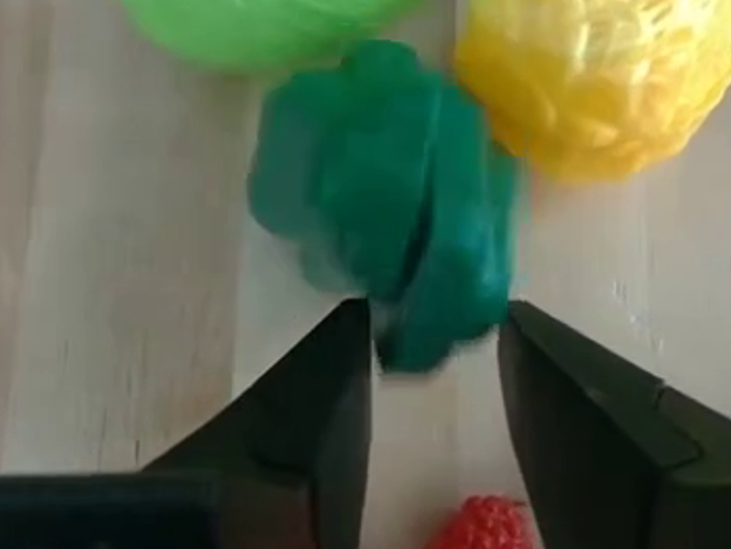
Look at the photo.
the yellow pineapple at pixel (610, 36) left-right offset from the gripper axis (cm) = right by 2.7
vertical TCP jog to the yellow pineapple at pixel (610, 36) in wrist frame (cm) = up by 4.3
